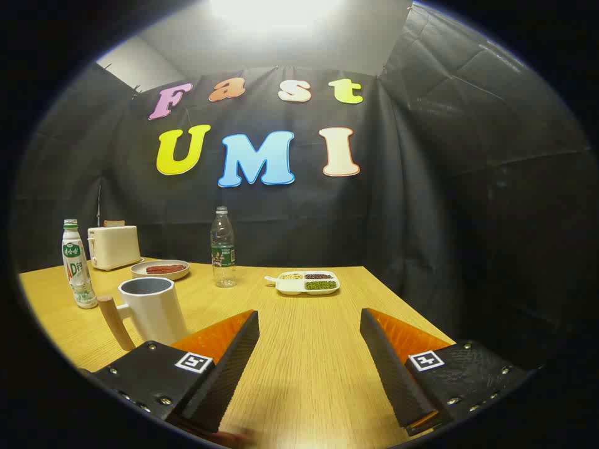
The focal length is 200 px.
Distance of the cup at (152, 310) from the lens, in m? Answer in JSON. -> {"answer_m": 0.176}
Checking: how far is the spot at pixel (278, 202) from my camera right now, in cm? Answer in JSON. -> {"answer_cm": 87.3}
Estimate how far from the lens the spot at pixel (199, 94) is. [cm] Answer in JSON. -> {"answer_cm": 88.7}
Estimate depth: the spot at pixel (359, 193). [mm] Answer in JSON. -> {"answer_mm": 861}
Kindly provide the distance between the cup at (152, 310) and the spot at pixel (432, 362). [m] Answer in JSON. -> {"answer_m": 0.269}
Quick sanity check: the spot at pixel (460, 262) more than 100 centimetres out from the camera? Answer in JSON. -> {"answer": false}
